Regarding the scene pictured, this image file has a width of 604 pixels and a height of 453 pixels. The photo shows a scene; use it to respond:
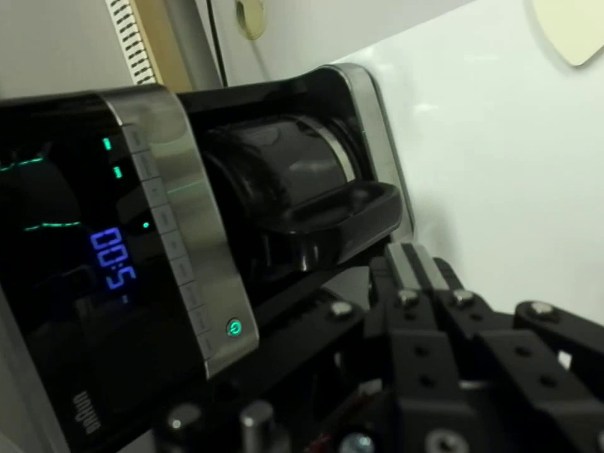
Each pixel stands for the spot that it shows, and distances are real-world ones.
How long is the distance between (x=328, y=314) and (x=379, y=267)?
5.3 centimetres

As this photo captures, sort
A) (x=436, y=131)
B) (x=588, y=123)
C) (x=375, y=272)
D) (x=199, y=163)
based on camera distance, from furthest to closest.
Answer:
(x=436, y=131) → (x=588, y=123) → (x=199, y=163) → (x=375, y=272)

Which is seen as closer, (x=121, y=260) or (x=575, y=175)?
(x=121, y=260)

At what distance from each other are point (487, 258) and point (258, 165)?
0.23 metres

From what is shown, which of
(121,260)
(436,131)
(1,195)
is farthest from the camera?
(436,131)

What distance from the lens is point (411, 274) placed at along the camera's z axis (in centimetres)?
14.5

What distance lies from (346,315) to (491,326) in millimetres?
36

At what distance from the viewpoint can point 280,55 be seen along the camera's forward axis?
0.51 metres

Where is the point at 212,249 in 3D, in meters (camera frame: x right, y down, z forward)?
(-0.055, 0.014, 0.290)

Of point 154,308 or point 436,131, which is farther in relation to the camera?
point 436,131

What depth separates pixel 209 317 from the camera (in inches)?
11.12

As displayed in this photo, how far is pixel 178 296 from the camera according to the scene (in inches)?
10.70

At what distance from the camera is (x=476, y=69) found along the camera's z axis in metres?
0.37

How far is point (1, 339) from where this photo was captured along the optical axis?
0.21 meters

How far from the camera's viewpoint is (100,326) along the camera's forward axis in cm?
24.3

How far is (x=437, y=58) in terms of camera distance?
392 millimetres

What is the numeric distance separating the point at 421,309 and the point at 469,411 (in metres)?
0.05

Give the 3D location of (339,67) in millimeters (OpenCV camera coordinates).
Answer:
(34, -146, 420)

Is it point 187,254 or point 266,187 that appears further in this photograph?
point 266,187

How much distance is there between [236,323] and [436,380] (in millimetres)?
220

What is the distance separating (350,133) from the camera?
0.42 metres

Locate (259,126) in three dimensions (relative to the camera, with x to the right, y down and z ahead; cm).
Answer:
(-3.6, -8.6, 39.9)

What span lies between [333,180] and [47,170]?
218 millimetres
